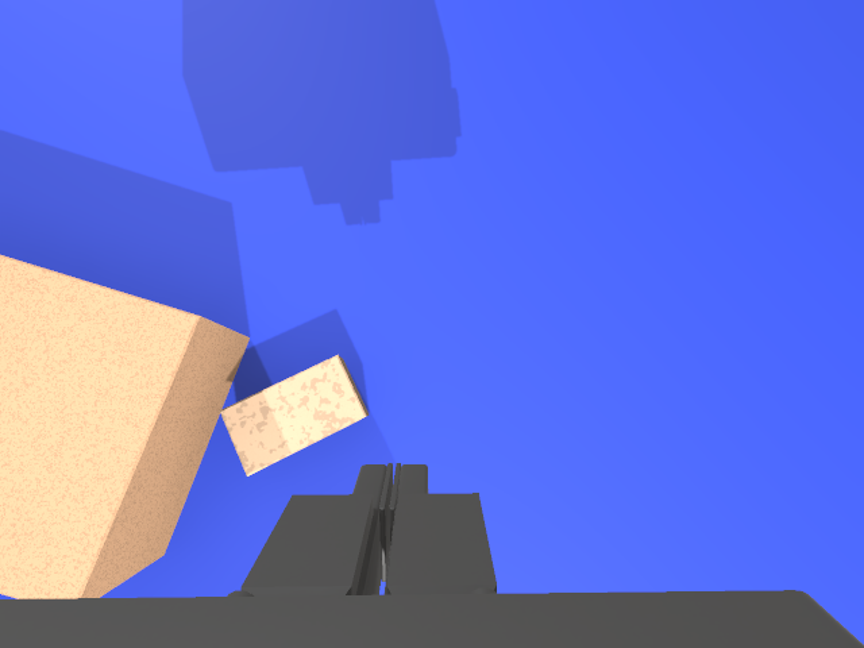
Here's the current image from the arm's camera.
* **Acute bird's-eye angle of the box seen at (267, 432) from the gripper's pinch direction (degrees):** 26°
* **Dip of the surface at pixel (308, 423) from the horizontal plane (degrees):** 0°
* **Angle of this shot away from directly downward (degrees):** 12°
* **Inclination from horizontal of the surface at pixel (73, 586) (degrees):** 1°
